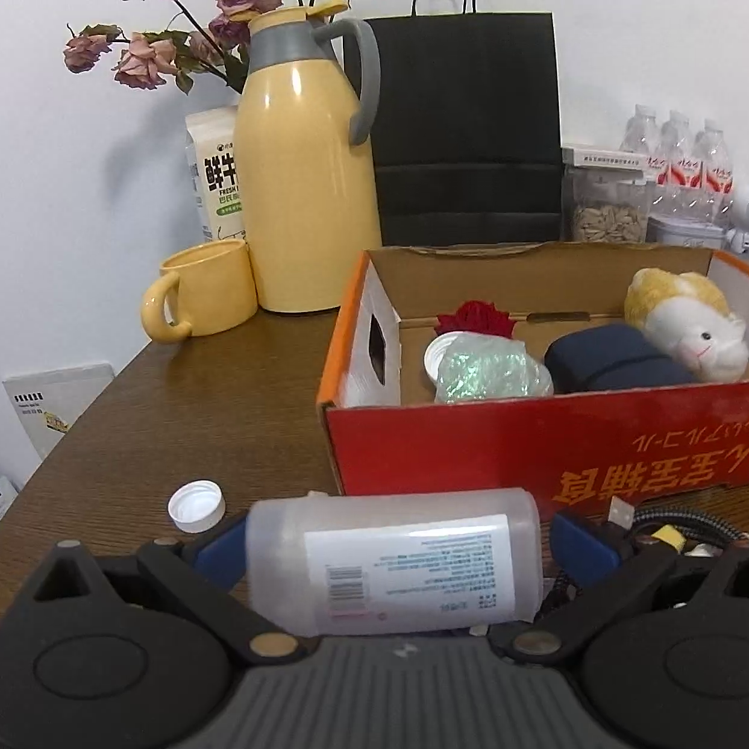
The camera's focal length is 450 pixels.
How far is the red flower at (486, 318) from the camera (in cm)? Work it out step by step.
True size ≈ 5.7 cm
Endpoints: (437, 316), (514, 320)
Size in pixels = sqrt((514 - 437)^2 + (320 - 316)^2) = 77 px
Depth = focal length * true size / size in pixels = 450 * 5.7 / 77 = 33.3 cm
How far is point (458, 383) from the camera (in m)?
0.20
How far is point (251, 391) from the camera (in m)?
0.31
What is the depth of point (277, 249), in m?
0.40
